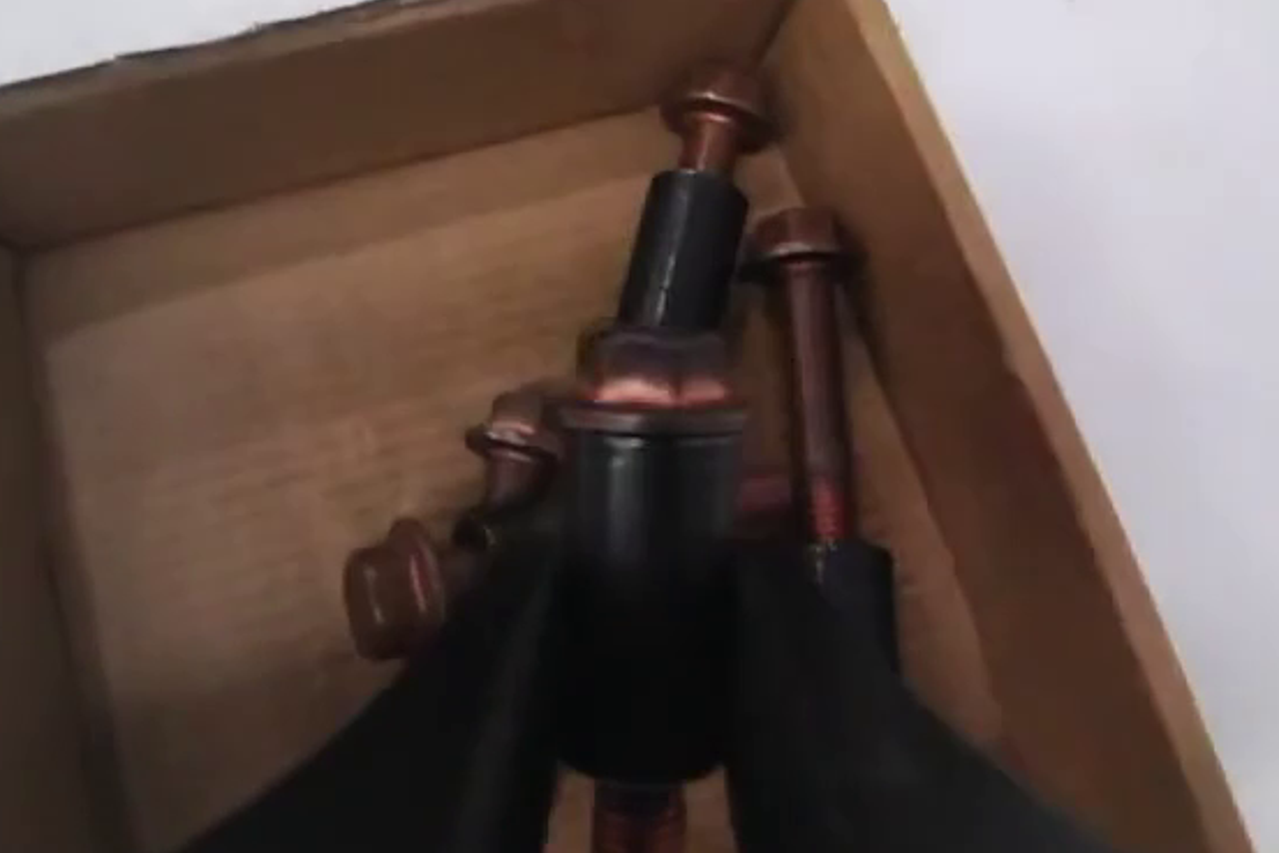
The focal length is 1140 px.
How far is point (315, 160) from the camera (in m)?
0.19
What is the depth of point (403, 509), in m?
0.19
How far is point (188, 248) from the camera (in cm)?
19.7
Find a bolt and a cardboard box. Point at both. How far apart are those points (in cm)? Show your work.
Bolt: at (799, 257), depth ≈ 19.7 cm
Cardboard box: at (218, 287), depth ≈ 19.8 cm
Offset across the image ≈ 10.0 cm
Depth offset = 19.8 − 19.7 = 0.1 cm
Straight-line distance = √(offset across the image² + depth offset²) = √(10.0² + 0.1²) = 10.0 cm
